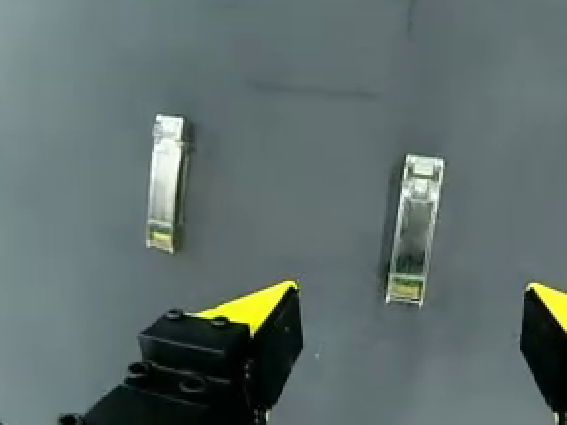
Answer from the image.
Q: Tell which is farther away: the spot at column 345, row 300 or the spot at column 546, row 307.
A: The spot at column 345, row 300 is further.
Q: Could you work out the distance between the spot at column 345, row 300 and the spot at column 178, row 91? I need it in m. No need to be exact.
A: They're about 0.11 metres apart.
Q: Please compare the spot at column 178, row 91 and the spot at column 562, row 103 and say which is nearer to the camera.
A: That's the spot at column 562, row 103.
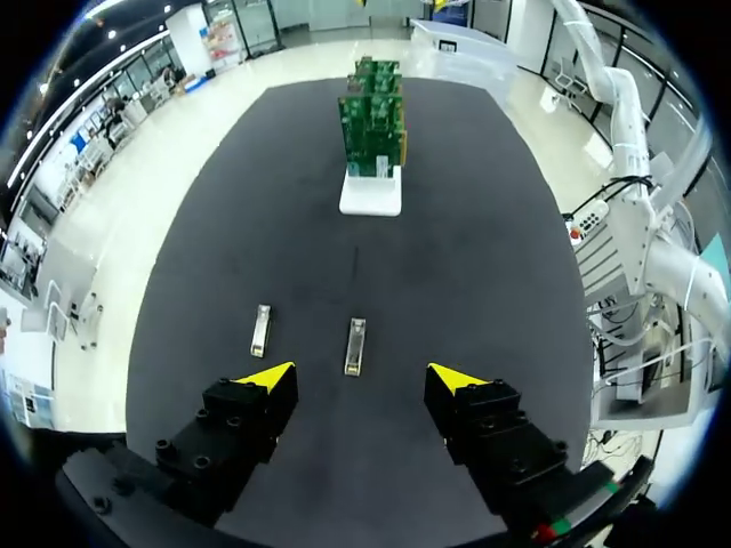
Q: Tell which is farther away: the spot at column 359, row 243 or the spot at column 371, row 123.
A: The spot at column 359, row 243 is further.
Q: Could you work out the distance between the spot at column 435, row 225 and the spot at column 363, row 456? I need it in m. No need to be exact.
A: They're about 0.28 metres apart.
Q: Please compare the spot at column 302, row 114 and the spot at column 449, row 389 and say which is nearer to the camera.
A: That's the spot at column 449, row 389.
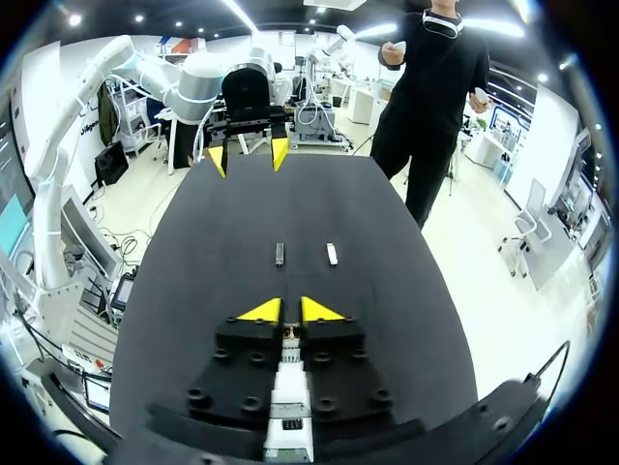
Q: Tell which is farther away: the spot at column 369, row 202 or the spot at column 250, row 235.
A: The spot at column 369, row 202 is further.
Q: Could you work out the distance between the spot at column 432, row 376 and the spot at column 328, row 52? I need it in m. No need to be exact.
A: They're about 2.39 metres apart.
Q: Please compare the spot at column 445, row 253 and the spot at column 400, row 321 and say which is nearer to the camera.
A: That's the spot at column 400, row 321.
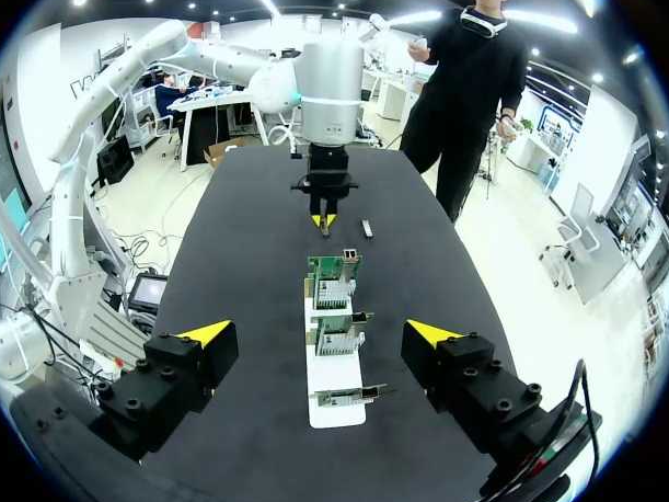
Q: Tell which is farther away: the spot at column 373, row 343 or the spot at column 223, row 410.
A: The spot at column 373, row 343 is further.
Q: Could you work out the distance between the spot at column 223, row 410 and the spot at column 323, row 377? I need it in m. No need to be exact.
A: They're about 0.16 metres apart.
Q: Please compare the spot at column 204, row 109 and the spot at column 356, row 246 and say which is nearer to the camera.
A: That's the spot at column 356, row 246.
